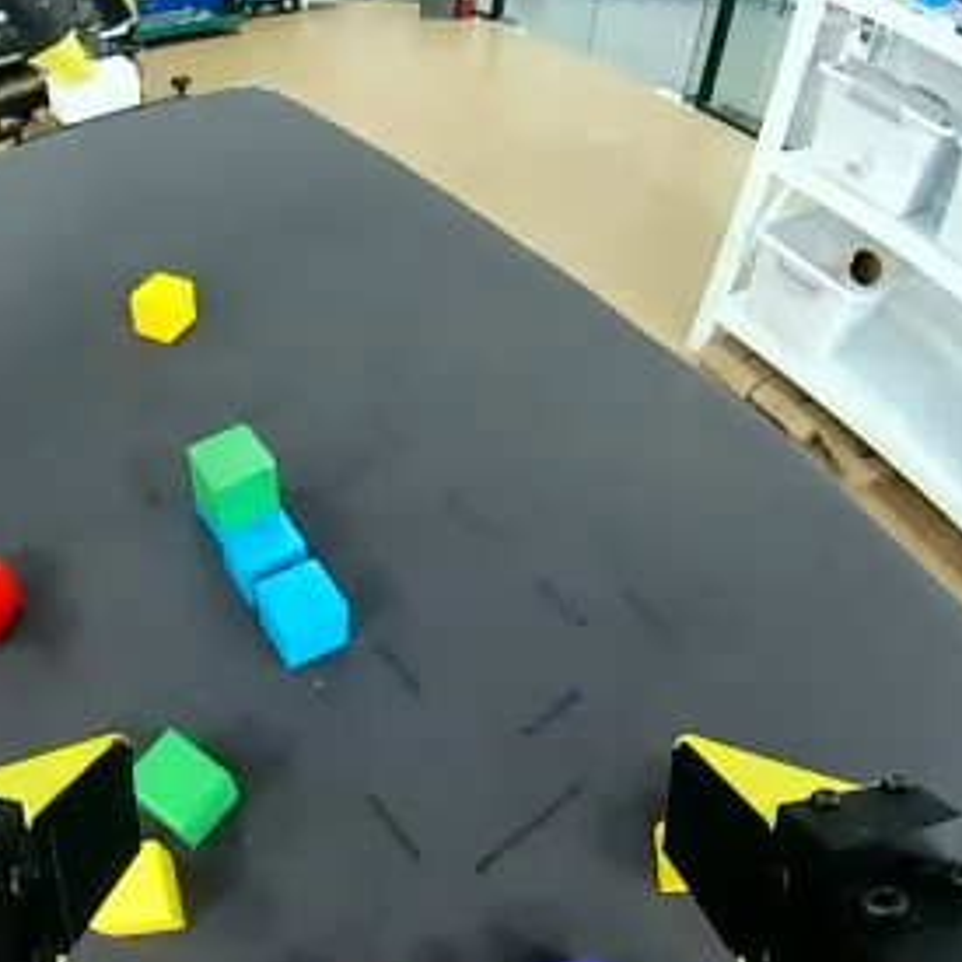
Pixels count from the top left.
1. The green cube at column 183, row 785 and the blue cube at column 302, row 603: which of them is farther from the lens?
the blue cube
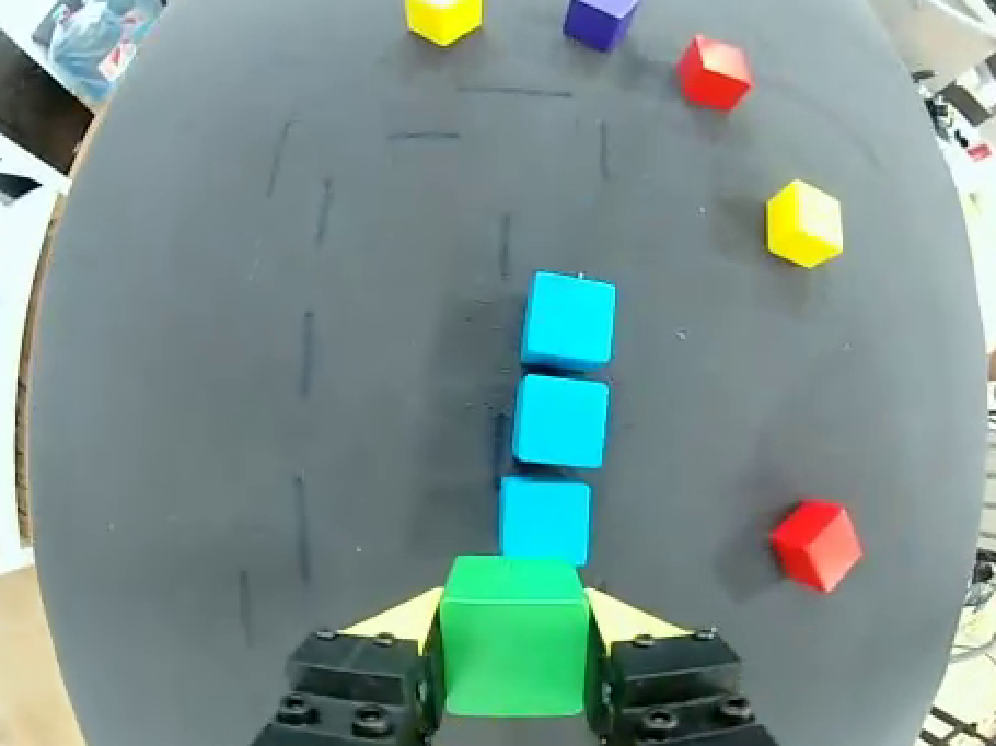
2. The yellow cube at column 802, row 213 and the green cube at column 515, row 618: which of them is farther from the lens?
the yellow cube
